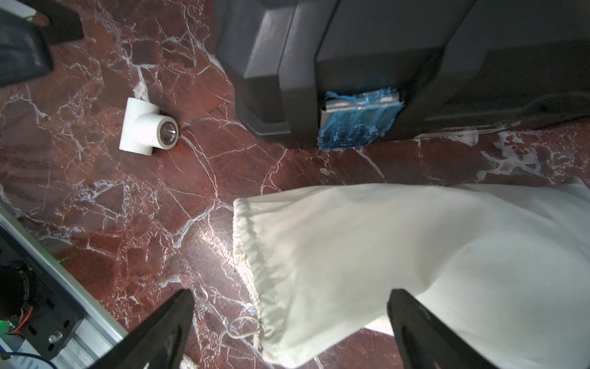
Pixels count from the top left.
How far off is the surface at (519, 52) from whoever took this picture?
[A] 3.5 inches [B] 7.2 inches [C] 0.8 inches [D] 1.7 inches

[A] 3.5 inches

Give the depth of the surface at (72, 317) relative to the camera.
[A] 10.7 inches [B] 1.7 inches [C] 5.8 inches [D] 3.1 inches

[A] 10.7 inches

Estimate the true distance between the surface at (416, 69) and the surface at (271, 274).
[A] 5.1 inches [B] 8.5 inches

[A] 5.1 inches

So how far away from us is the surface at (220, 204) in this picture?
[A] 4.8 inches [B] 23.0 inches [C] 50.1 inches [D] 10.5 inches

[D] 10.5 inches

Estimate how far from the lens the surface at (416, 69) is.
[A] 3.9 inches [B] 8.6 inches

[A] 3.9 inches

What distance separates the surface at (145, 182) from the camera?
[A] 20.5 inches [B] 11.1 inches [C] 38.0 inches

[B] 11.1 inches

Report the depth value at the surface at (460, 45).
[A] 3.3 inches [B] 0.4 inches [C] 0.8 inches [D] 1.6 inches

[A] 3.3 inches

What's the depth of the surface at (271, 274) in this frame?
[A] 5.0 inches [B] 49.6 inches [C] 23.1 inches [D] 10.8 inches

[A] 5.0 inches

